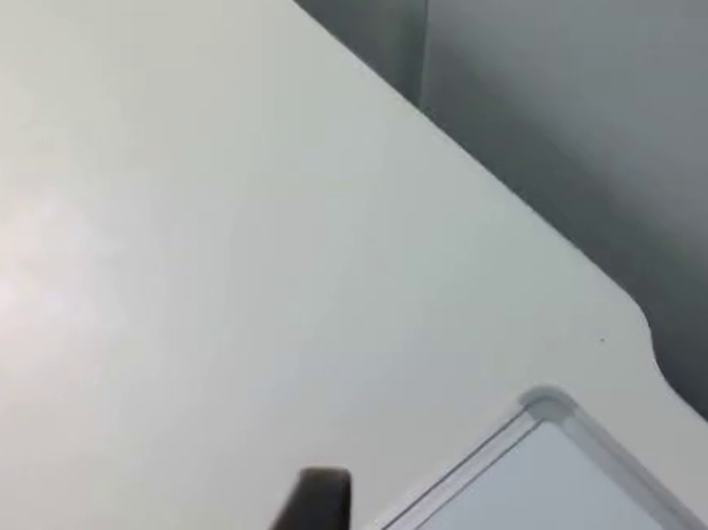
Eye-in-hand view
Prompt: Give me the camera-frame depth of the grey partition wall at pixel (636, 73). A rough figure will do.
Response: It's 54 cm away.

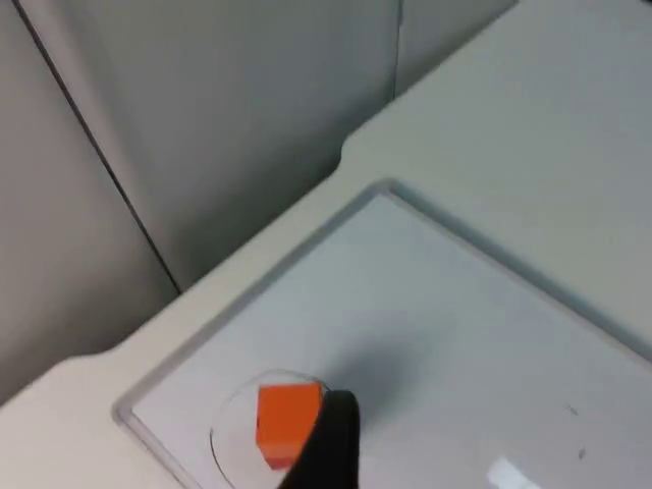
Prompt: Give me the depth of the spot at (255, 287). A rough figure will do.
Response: It's 68 cm away.

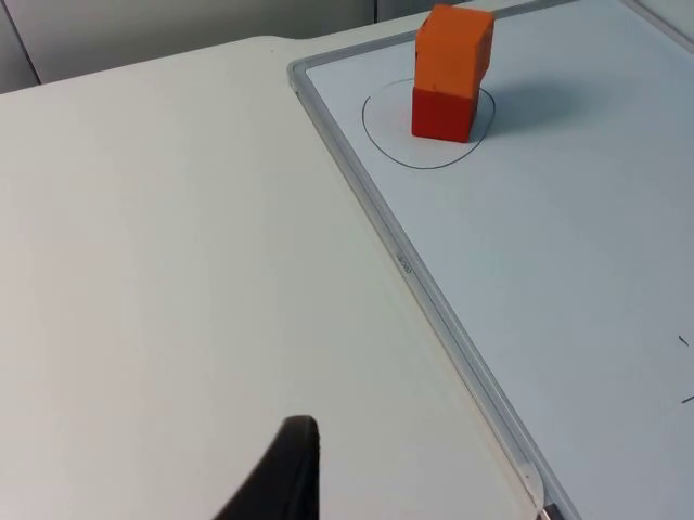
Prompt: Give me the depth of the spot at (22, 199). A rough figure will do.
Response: It's 58 cm away.

